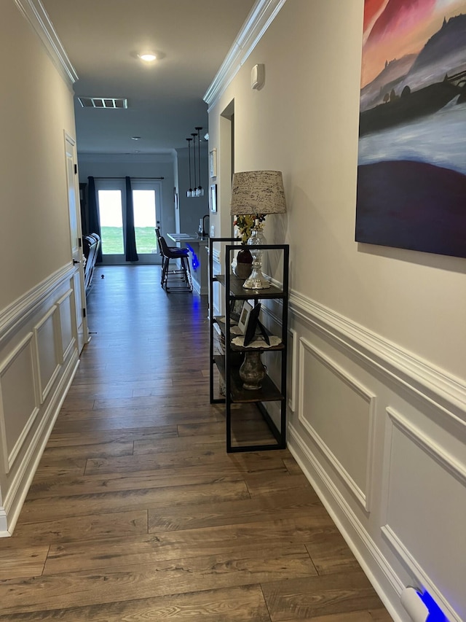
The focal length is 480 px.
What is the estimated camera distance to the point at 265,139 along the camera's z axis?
10.1ft

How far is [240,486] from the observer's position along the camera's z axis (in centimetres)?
236

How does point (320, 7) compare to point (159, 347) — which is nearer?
point (320, 7)

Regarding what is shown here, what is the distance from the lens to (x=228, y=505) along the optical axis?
2199 millimetres

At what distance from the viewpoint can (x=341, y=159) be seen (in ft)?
6.23

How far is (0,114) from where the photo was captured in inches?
83.9

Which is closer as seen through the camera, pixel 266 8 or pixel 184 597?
pixel 184 597

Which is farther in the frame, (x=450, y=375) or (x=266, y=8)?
(x=266, y=8)

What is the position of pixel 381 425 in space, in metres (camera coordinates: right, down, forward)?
(0.51, 0.39, 1.66)

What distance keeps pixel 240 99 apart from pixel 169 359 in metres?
2.27

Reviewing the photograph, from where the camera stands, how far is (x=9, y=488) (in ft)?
6.88

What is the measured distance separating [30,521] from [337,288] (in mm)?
1661

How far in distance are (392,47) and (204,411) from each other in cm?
242

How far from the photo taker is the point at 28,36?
9.12 feet

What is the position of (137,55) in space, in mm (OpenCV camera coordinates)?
(-740, -1985, 3736)

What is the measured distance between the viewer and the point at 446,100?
1.18 m

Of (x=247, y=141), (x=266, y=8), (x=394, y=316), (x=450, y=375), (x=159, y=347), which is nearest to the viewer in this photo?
(x=450, y=375)

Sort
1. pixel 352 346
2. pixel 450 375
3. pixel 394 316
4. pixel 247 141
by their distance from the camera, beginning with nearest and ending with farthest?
pixel 450 375
pixel 394 316
pixel 352 346
pixel 247 141

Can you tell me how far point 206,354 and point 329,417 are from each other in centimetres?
244

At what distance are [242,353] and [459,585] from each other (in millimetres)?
1941

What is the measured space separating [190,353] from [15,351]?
236 cm

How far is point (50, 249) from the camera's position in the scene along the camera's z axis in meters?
3.23

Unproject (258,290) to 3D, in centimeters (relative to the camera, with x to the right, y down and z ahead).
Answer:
(14, -11, 265)
